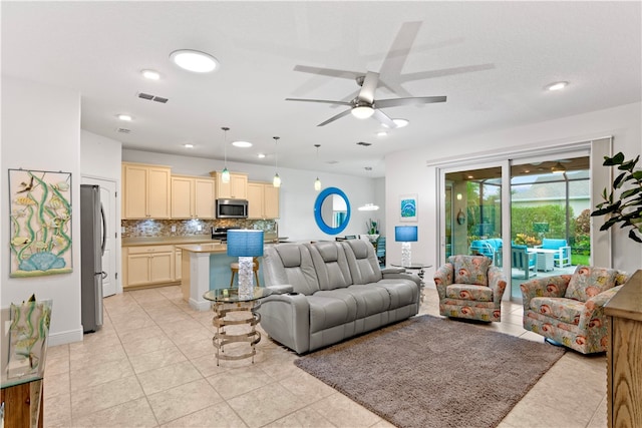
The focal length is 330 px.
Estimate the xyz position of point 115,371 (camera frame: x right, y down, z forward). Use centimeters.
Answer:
(-178, 136, 283)

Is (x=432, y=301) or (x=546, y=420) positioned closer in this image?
(x=546, y=420)

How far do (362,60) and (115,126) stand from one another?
3954 millimetres

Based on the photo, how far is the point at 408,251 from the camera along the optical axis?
17.1 feet

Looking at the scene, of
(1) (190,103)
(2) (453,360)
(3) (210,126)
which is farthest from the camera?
(3) (210,126)

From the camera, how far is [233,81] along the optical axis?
327cm

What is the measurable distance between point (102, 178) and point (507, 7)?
233 inches

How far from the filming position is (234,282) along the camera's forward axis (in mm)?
5297

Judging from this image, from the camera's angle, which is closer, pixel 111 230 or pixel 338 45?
pixel 338 45

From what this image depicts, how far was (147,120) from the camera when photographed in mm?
4555

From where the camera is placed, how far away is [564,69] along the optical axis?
3.02m

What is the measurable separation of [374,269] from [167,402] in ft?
9.50

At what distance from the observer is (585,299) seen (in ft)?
11.4

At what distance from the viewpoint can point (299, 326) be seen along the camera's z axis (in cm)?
306

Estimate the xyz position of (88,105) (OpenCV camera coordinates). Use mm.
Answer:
(-2798, -1305, 3943)

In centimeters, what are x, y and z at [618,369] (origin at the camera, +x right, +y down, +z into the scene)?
(98, 51, 108)

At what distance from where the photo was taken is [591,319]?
3.01 metres

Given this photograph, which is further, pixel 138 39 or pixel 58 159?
pixel 58 159

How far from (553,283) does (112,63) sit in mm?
4999

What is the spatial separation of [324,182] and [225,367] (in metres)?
6.96

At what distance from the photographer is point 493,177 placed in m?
5.41

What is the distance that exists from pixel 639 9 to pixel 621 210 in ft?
8.38

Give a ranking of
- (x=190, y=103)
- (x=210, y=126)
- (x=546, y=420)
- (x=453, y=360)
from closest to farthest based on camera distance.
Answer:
(x=546, y=420) → (x=453, y=360) → (x=190, y=103) → (x=210, y=126)
